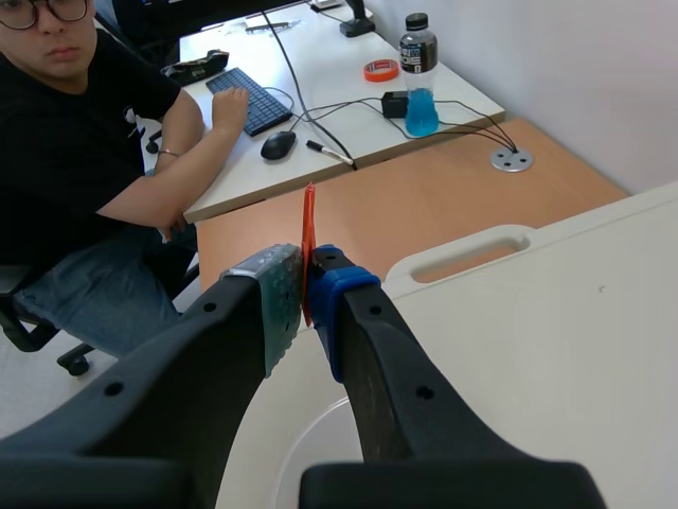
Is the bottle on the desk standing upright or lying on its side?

Standing upright

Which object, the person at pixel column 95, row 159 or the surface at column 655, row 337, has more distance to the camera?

the person at pixel column 95, row 159

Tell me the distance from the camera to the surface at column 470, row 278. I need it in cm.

32.3 cm

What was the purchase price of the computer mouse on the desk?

The photo cannot show what the computer mouse cost.

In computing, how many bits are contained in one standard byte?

Eight bits

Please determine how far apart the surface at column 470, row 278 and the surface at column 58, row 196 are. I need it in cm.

73.7 cm

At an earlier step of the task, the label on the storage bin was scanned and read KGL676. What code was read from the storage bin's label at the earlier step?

The code read from the storage bin's label was KGL676.

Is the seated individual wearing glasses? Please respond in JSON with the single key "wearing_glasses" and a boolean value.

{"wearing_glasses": true}

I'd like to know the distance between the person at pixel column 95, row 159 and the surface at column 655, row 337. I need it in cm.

83.4 cm

